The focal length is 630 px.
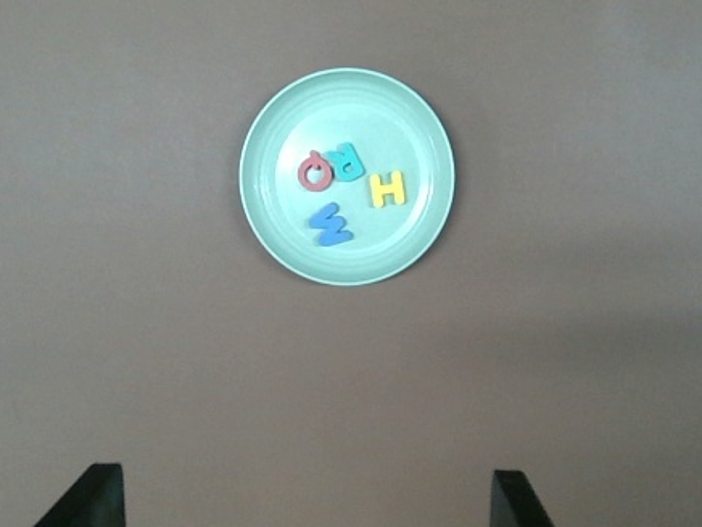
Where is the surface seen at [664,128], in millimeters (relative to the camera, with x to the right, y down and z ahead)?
(296, -128, 587)

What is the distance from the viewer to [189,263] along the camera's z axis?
621 mm

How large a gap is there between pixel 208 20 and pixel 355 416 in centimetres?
41.3

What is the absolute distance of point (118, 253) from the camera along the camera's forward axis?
24.49 inches

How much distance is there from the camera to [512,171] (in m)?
0.598

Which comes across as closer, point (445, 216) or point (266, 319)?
point (445, 216)

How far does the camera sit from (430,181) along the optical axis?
59.0 centimetres

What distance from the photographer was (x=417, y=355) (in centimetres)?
62.4

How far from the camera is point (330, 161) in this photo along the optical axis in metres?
0.597

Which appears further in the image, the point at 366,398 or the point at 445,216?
the point at 366,398

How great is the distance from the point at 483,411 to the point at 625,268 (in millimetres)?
198

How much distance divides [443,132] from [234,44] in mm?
216

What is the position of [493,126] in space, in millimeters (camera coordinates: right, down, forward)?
(135, -130, 593)

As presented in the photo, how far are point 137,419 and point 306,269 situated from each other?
242 millimetres

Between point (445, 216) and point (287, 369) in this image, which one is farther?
point (287, 369)

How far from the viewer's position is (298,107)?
1.924 feet

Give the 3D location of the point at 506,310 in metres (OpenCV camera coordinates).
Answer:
(0.153, 0.046, 0.615)

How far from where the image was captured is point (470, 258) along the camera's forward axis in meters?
0.610

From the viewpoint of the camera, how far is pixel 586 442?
24.76 inches

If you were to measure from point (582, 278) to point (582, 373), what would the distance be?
96 mm

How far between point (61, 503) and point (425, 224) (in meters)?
0.489
